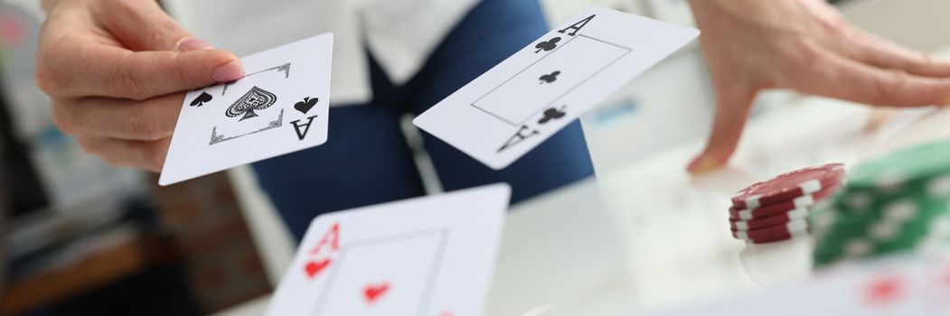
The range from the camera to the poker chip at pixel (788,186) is 0.488 m.
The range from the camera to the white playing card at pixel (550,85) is 0.461 m.
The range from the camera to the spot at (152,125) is 0.546 m.
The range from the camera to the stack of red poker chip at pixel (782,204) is 0.477 m.
